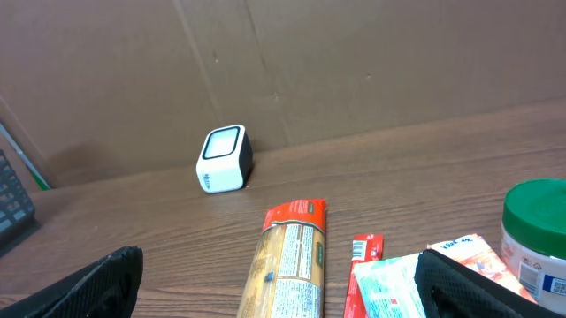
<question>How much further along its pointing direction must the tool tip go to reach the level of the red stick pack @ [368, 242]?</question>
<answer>Close to 18 centimeters.</answer>
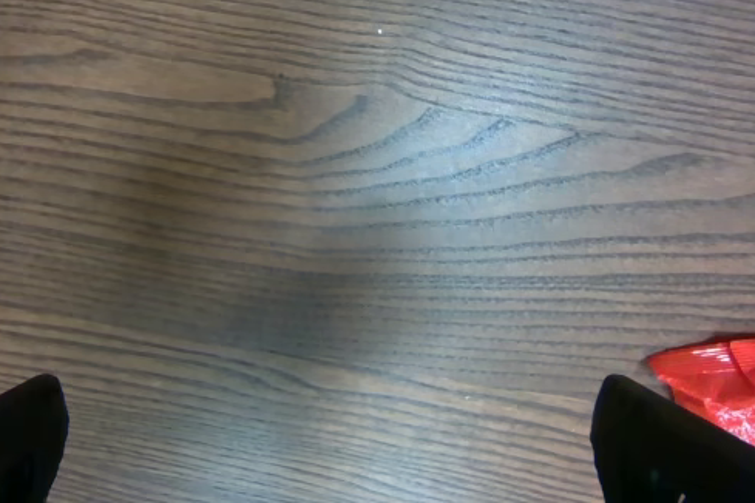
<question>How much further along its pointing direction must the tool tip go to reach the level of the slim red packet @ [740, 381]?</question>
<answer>Close to 10 centimeters.</answer>
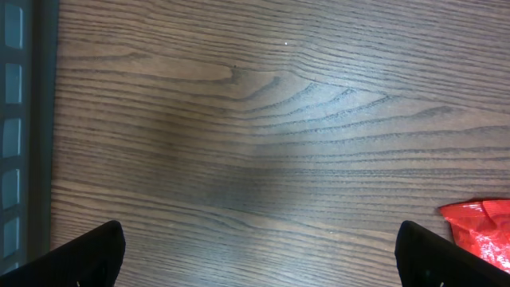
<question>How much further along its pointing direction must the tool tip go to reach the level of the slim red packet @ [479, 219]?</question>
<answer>Close to 11 centimeters.</answer>
